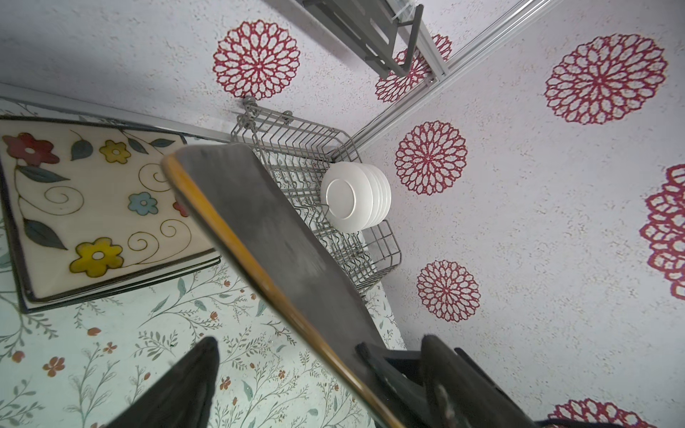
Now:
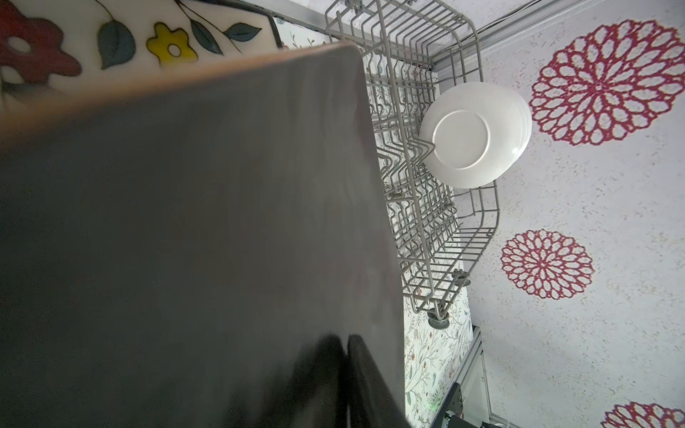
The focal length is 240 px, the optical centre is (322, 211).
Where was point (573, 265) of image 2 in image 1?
[464, 284]
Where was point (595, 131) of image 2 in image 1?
[437, 184]
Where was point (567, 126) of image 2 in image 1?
[421, 184]
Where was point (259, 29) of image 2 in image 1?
[173, 141]
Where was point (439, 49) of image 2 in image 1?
[332, 149]
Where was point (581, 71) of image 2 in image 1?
[416, 151]
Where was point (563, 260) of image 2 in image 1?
[457, 282]
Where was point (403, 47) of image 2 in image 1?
[300, 149]
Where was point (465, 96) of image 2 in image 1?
[337, 171]
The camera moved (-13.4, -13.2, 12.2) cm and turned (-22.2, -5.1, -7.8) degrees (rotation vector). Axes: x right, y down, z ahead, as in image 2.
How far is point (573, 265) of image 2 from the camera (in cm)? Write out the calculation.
Same point in image 1: (464, 284)
Lens distortion: small
With the camera's turn undone = (464, 284) rotated by (22.2, 5.1, 7.8) degrees = (480, 210)
Shift in x = 480 - 573 = -93 px
Pixels from centre = 480 - 322 = 158 px
Depth = (focal length × move right - pixels from centre × move ahead) / shift = (240 × (-13.4) - 158 × 12.2) / (-93) = (-3216 - 1927.6) / (-93) = -5143.6 / (-93) = 55.3 cm
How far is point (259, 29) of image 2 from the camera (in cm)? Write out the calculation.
Same point in image 1: (173, 141)
Lens distortion: small, but non-square pixels can throw off triangulation
Estimated depth ≈ 23.7 cm
